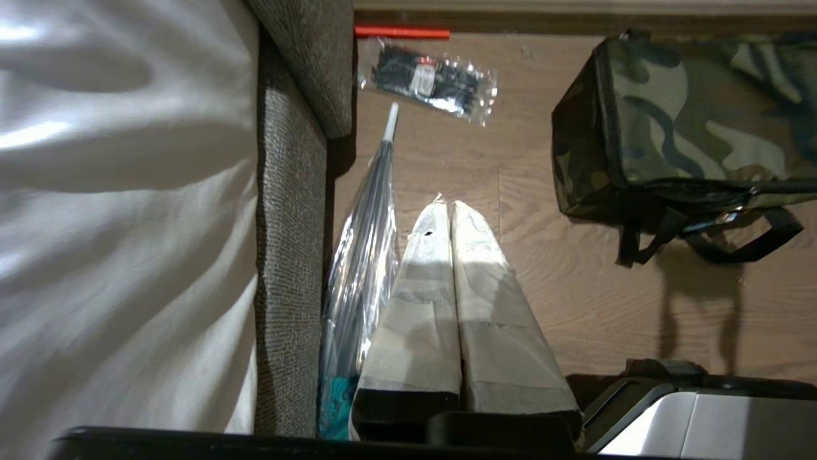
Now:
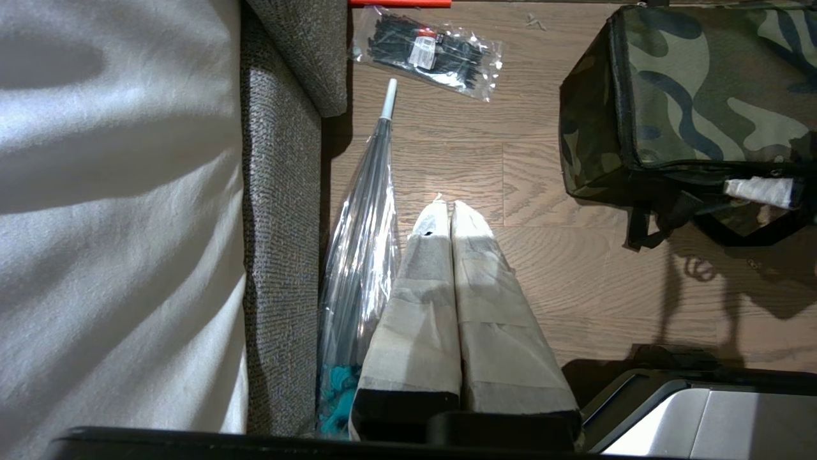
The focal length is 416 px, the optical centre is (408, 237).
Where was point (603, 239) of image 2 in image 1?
[596, 256]
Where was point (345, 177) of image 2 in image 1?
[348, 196]
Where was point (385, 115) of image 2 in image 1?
[387, 137]
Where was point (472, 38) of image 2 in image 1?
[469, 67]
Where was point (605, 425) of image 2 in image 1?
[600, 428]
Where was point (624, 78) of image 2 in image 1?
[609, 103]
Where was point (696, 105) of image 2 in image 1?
[677, 128]
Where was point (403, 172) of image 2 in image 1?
[403, 192]
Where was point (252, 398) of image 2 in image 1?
[260, 394]
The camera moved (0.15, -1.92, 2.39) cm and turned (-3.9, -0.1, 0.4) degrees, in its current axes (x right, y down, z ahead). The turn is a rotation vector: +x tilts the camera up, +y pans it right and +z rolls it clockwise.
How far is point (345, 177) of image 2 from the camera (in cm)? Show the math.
Same point in image 1: (348, 196)
Lens distortion: small
Corrected for the turn = (348, 196) rotated by (3.9, 0.1, -0.4) degrees = (348, 168)
Parallax in y = 168 − 177 = -9 px, too small to triangulate
Depth ≈ 65.3 cm
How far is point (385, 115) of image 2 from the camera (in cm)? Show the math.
Same point in image 1: (387, 137)
Lens distortion: small
Corrected for the turn = (387, 137) rotated by (3.9, 0.1, -0.4) degrees = (387, 107)
Parallax in y = 107 − 115 = -8 px, too small to triangulate
Depth ≈ 63.1 cm
